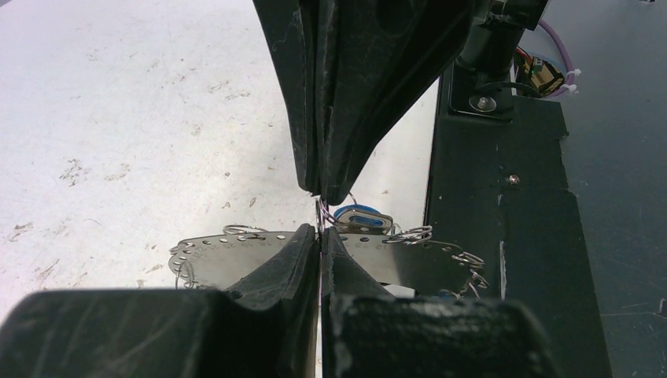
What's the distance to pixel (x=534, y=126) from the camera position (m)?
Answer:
0.373
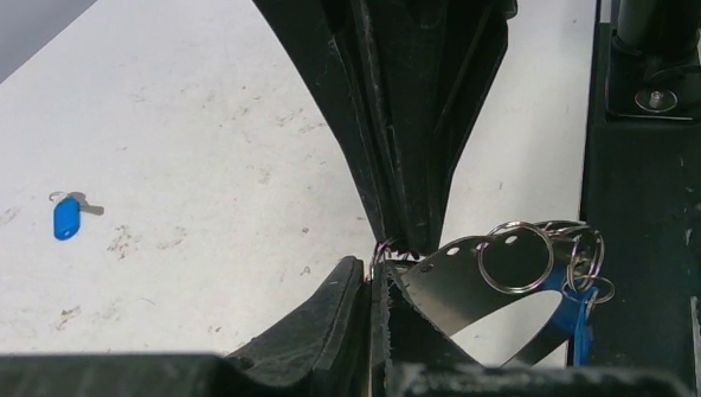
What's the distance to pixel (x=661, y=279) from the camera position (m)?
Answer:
0.297
